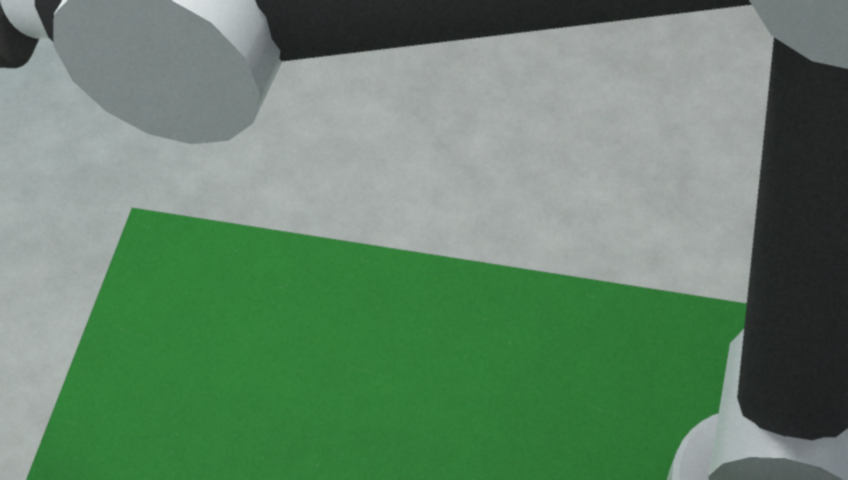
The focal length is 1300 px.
From the viewpoint of this photo, the spot at pixel column 135, row 53 is 524 millimeters away.
The picture puts the spot at pixel column 629, row 5 at a depth of 502 millimeters.
Along the camera's viewing axis, the spot at pixel column 527, row 20 is 513 millimeters out.
Along the camera's viewing axis, the spot at pixel column 663, row 23 is 2132 millimeters out.
Of the two, the spot at pixel column 137, row 41 and the spot at pixel column 626, row 437, the farther is the spot at pixel column 626, row 437.
The z-distance from the camera to the spot at pixel column 729, row 416 is 785 millimeters.
